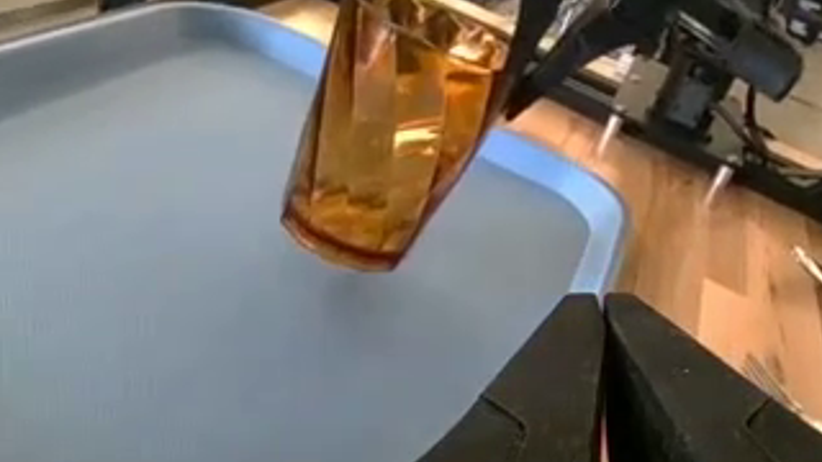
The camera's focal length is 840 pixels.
| L/R of the amber cup w.r.t. gripper | left |
| forward distance from fingertips along the gripper's pointing direction to the amber cup | 0.25 metres |
